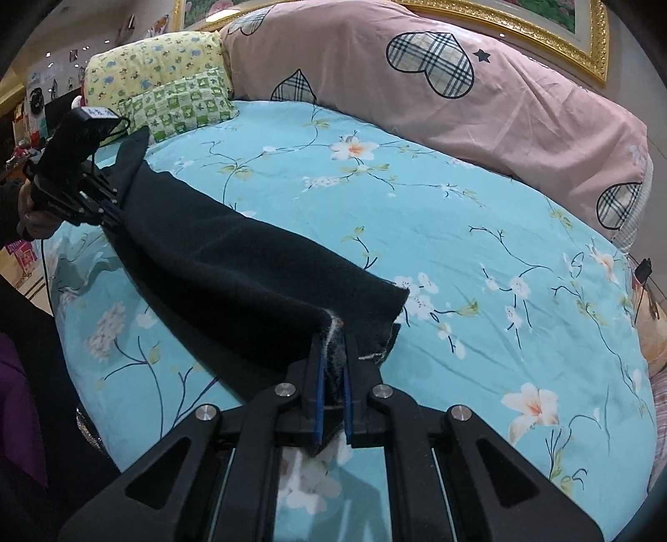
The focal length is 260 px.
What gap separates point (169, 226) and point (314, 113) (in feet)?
1.65

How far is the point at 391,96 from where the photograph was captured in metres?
0.48

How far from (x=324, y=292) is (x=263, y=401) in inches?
3.69

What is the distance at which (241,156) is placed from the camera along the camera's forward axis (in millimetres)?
440

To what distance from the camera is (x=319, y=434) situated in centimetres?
6.5

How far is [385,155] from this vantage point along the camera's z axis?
0.46m

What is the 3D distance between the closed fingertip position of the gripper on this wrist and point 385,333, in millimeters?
32

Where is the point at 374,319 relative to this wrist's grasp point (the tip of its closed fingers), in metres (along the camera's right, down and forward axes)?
(0.024, -0.011, 0.016)

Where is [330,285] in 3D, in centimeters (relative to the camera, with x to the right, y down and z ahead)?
(0.0, 0.7, 16.0)

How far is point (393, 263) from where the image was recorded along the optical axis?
0.795 feet

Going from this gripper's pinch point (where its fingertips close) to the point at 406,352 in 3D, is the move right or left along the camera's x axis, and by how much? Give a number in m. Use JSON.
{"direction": "right", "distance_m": 0.052}

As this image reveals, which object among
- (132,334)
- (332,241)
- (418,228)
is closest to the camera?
(132,334)

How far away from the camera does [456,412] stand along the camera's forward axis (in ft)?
0.21

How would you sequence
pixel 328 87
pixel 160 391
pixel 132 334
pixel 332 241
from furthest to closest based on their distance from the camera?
pixel 328 87, pixel 332 241, pixel 132 334, pixel 160 391

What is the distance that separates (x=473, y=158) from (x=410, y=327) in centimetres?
48.0

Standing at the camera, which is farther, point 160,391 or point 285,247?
point 285,247

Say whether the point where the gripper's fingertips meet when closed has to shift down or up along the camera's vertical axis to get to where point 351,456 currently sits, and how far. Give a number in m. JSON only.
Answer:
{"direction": "down", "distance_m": 0.065}

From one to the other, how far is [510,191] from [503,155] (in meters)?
0.10

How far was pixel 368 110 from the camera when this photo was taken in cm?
53.4

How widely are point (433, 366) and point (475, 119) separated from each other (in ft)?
1.79

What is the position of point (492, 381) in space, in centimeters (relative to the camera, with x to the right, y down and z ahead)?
(12.0, 8.0, 15.1)

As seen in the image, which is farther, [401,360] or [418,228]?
[418,228]

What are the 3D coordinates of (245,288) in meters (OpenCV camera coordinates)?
(-0.051, 0.009, 0.147)

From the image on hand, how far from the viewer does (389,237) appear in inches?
10.74

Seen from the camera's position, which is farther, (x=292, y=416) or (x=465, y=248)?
(x=465, y=248)

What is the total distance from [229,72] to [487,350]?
3.304 feet

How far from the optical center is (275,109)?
593mm
